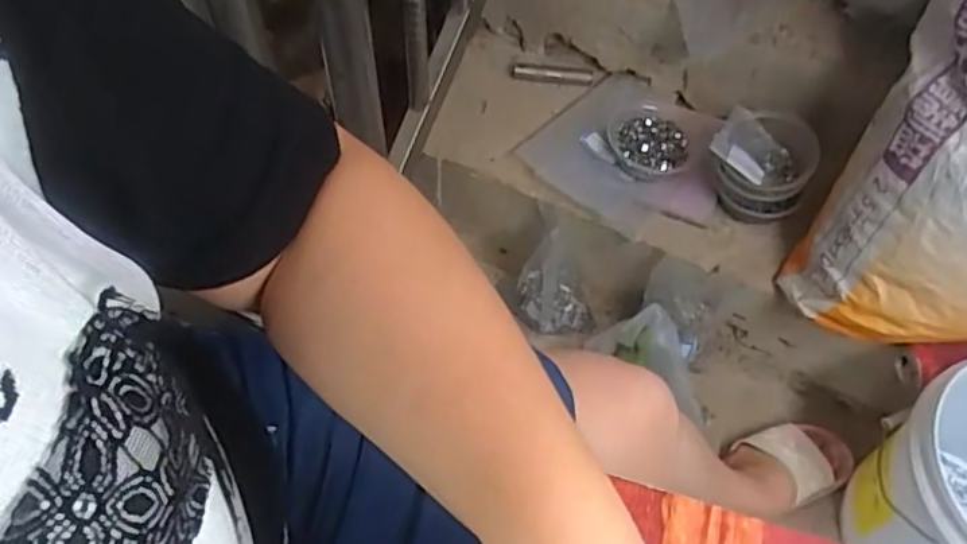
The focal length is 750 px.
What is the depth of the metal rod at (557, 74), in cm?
109.7
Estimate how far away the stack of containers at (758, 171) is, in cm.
94.6
